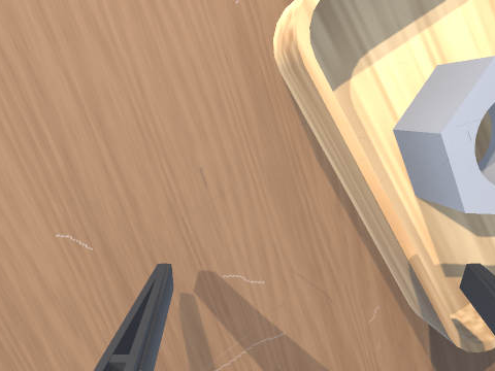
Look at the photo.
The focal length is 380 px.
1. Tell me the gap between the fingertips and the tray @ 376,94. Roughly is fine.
53 millimeters
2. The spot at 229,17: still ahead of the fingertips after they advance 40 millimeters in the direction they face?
nope
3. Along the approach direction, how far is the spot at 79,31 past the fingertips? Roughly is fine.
20 millimeters
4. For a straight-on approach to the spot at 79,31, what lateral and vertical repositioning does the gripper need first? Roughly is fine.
left 58 millimeters, then up 57 millimeters
